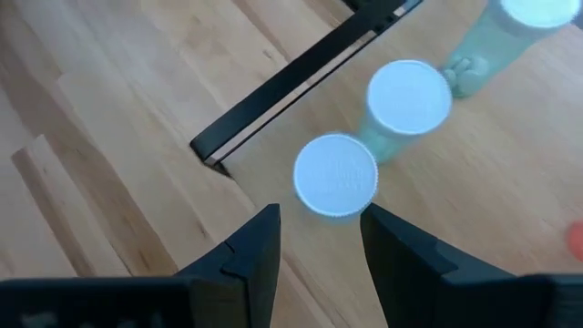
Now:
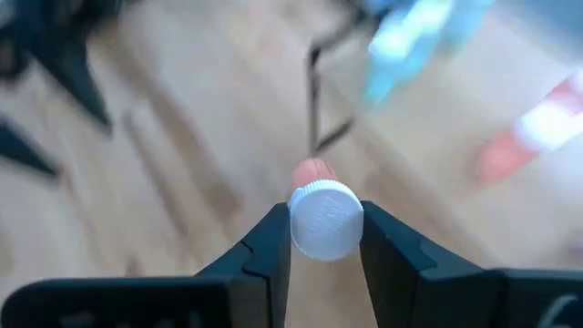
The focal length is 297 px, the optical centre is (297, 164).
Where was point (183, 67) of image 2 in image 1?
[90, 93]
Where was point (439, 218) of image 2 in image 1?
hidden
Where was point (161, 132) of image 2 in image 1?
[69, 190]
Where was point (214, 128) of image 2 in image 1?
[136, 182]
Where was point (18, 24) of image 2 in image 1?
out of view
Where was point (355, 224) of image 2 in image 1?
moved
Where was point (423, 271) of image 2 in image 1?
on the gripper
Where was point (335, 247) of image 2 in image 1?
moved
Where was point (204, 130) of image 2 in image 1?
[123, 185]
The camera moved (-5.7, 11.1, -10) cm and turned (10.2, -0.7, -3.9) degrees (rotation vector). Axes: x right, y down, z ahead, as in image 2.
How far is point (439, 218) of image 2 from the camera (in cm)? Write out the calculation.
Same point in image 1: hidden, so can't triangulate
Estimated depth ≈ 34.6 cm
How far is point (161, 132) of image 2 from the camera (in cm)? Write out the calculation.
Same point in image 1: (69, 190)
Lens distortion: small
Corrected for the turn = (69, 190) rotated by (-10.2, 0.7, 3.9) degrees = (66, 228)
Disparity in y = 228 − 132 = 96 px
Pixels from centre = 228 − 164 = 64 px
Depth = (focal length × move down − pixels from centre × move ahead) ÷ disparity = (297 × 11.1 − 64 × (-10)) ÷ 96 = (3296.7 − (-640)) ÷ 96 = 3936.7 ÷ 96 = 41.0 cm
